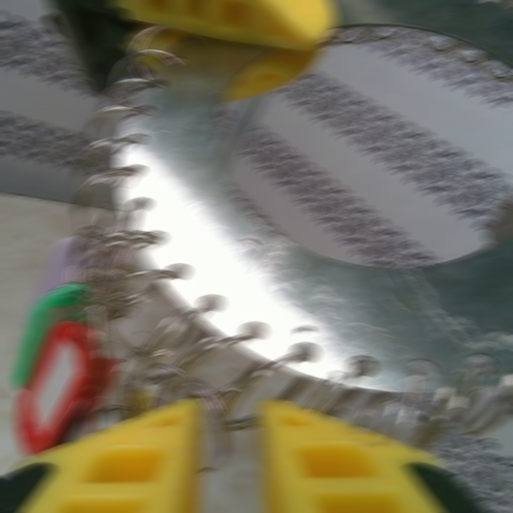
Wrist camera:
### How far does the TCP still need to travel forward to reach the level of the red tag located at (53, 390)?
2.4 cm

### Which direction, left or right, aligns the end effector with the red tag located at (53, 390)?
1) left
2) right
1

